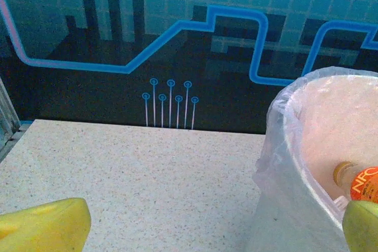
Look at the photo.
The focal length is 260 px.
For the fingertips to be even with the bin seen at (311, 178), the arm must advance 65 mm.
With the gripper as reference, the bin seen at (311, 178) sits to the right.
